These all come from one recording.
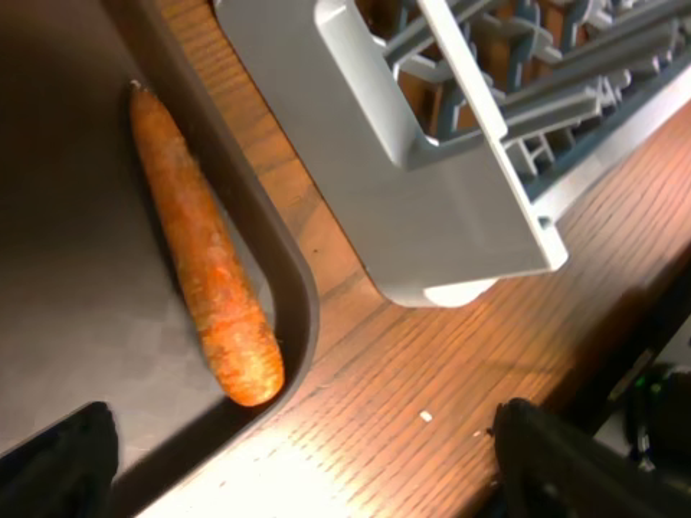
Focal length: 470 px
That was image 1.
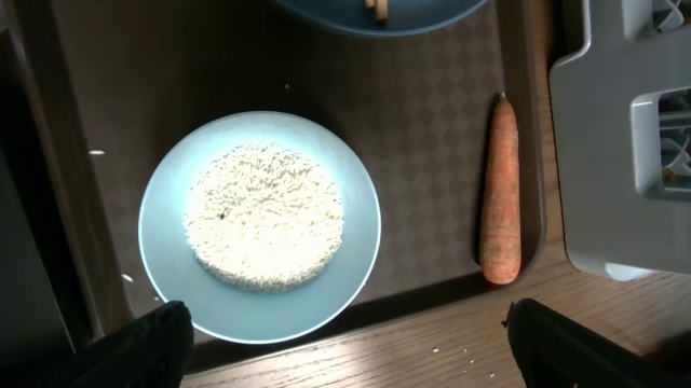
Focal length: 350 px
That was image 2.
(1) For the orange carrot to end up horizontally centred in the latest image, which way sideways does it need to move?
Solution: left
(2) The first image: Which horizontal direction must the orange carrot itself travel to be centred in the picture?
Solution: right
